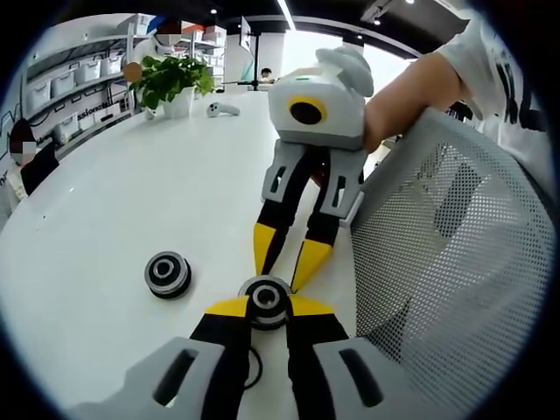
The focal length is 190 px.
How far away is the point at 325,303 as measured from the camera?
143 mm

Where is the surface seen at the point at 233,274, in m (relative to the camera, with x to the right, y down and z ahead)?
(-0.039, 0.055, 0.158)

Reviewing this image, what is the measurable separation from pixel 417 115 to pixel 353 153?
0.488ft

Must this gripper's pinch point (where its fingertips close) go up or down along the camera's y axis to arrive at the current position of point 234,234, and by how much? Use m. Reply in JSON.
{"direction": "up", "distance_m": 0.035}

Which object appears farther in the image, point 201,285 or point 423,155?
point 423,155

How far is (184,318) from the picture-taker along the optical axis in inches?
4.72

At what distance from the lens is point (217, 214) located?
212 millimetres

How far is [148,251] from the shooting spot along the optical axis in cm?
16.1

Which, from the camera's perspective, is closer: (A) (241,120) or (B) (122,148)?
(B) (122,148)

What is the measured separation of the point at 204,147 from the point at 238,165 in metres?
0.125

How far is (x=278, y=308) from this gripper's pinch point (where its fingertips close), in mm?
11

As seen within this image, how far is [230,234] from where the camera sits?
0.192 metres

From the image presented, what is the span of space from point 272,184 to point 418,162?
180 millimetres

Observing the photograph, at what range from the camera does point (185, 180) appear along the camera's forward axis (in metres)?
0.263

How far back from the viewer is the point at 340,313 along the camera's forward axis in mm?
136

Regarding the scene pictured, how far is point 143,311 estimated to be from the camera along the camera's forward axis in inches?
4.47

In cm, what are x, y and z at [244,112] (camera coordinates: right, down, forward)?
(-12.6, -39.6, 64.7)

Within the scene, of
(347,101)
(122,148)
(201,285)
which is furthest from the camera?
(122,148)

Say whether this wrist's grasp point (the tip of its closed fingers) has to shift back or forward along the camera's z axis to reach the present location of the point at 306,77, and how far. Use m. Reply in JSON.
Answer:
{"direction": "back", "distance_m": 0.018}

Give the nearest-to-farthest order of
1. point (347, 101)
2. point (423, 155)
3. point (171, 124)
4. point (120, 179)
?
point (347, 101)
point (423, 155)
point (120, 179)
point (171, 124)

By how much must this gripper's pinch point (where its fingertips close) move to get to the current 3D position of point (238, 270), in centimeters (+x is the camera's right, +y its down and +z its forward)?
(-3.8, -0.6, 4.6)

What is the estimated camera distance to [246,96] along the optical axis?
1.079 metres

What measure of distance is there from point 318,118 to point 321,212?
2.76 inches

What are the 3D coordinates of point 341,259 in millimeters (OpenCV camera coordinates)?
(67, 48, 180)

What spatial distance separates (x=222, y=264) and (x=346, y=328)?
0.408 feet

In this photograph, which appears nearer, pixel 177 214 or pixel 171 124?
pixel 177 214

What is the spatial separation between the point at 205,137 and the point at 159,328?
1.391ft
